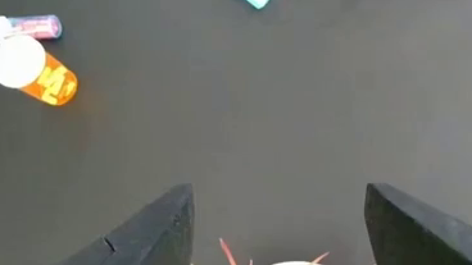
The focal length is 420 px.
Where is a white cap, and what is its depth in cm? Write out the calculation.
Position in the image: (17, 59)
Endpoints: (18, 36), (18, 87)
Apparent size = 87 - 36 = 51 px
True size ≈ 4.5 cm
Depth = focal length · true size / apparent size = 420 · 4.5 / 51 = 37.1 cm
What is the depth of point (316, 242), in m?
0.349
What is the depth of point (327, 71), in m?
0.385
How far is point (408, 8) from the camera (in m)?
0.390
